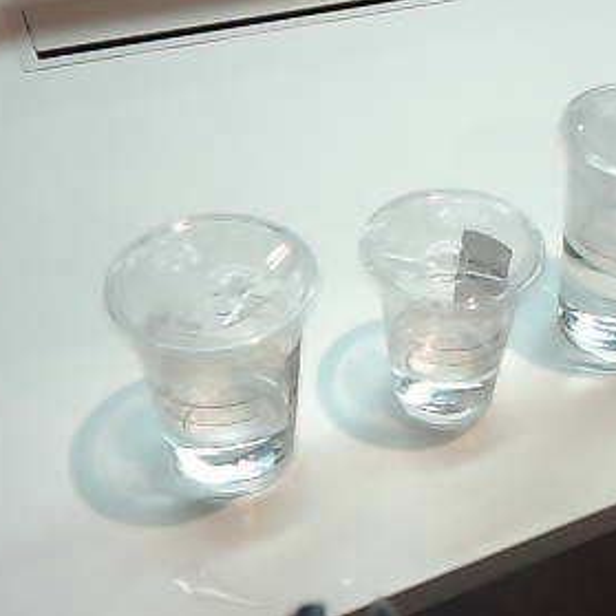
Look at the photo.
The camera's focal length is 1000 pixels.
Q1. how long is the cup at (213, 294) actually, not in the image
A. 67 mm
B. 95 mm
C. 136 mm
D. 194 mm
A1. C

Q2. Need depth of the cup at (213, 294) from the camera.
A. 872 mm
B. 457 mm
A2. B

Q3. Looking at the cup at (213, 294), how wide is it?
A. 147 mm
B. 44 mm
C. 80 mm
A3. C

